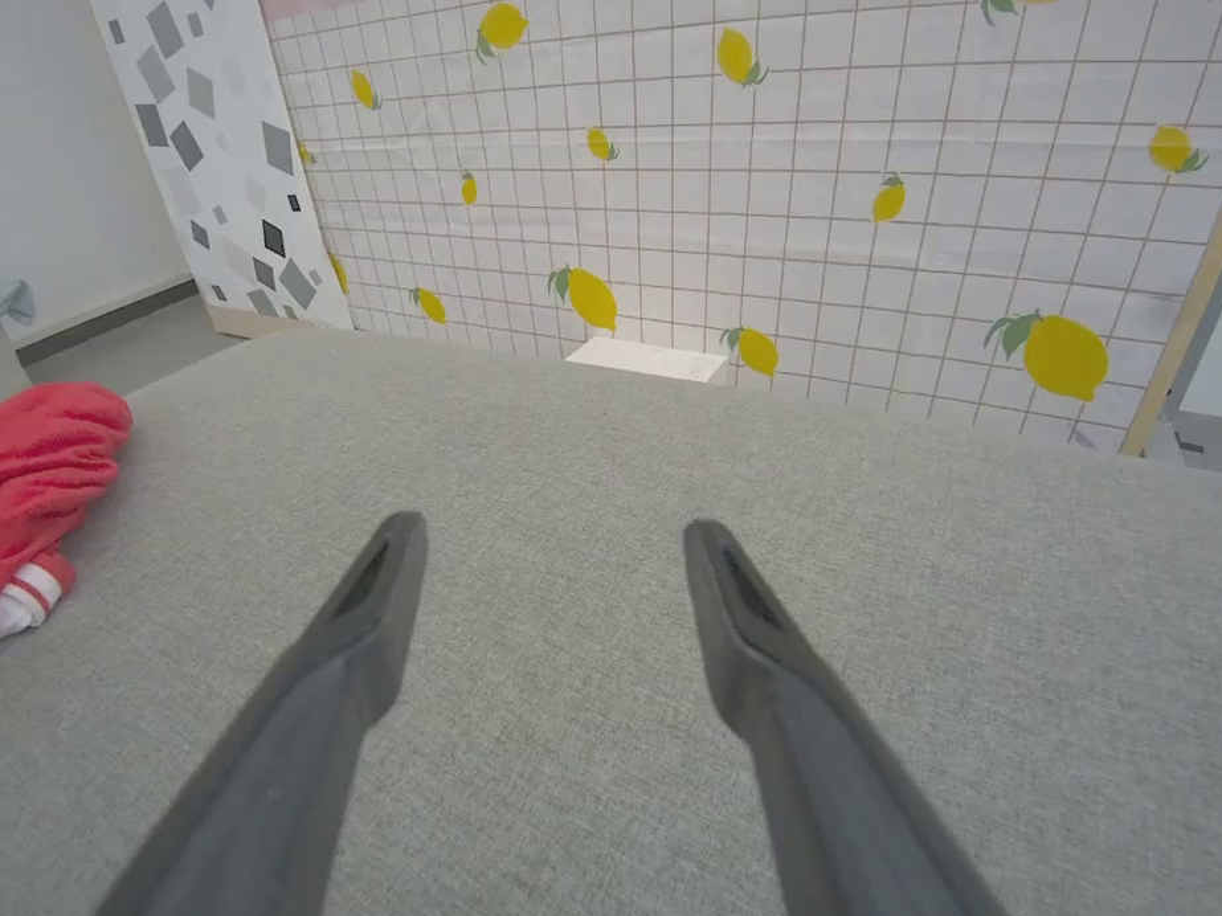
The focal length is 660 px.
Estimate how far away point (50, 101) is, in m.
1.576
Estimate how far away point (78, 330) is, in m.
1.784
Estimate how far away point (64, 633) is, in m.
0.275
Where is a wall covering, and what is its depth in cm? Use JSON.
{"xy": [867, 193], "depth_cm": 72.2}
